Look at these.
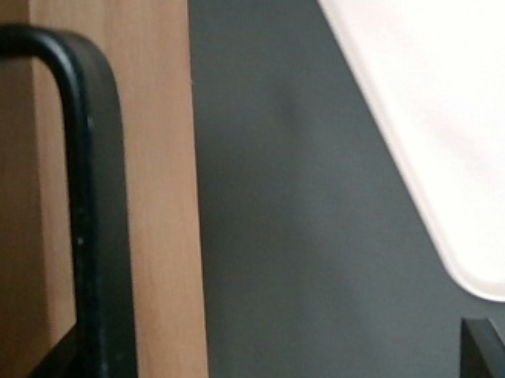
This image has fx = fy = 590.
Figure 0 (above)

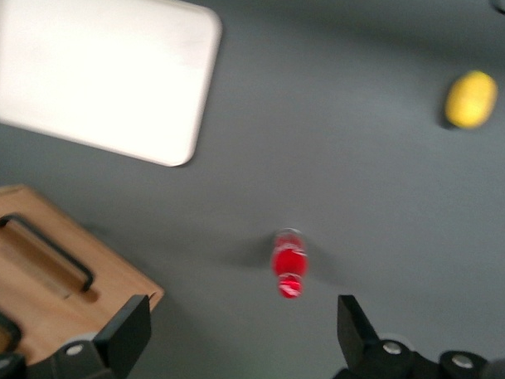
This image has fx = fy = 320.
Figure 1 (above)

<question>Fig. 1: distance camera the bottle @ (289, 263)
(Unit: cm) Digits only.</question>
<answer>46.6</answer>
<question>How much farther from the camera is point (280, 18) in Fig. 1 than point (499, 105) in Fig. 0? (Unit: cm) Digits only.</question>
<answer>18.3</answer>
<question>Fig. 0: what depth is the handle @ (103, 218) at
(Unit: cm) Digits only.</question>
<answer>12.6</answer>
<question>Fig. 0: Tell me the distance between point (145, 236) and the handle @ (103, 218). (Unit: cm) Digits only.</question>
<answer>7.9</answer>
